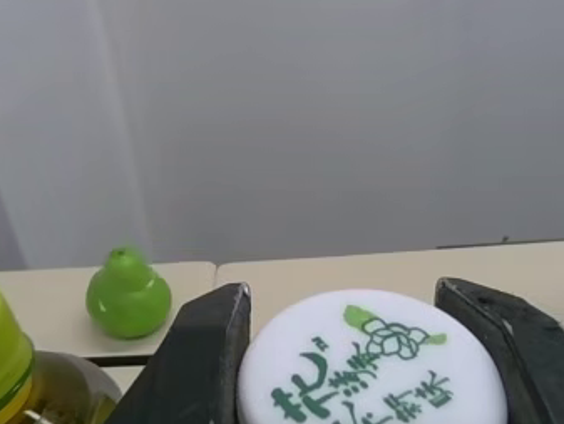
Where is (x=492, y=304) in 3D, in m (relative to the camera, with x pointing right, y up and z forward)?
(0.027, -0.012, 0.083)

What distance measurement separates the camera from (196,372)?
69mm

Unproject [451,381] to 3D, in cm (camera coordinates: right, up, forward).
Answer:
(1.9, -1.9, 7.2)

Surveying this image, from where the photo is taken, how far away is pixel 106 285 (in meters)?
0.51

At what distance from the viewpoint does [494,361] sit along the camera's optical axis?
7.5 cm

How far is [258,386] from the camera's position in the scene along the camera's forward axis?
0.07 metres

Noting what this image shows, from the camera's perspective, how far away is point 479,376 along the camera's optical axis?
0.238ft

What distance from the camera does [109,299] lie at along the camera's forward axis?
1.670 ft

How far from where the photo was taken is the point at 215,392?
66 mm

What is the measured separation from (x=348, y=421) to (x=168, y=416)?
1.9 cm

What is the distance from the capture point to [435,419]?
0.07 m

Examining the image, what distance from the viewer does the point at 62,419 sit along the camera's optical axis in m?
0.15

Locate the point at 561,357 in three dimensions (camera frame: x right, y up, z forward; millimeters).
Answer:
(31, -16, 70)

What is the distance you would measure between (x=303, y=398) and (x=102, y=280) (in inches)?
18.26
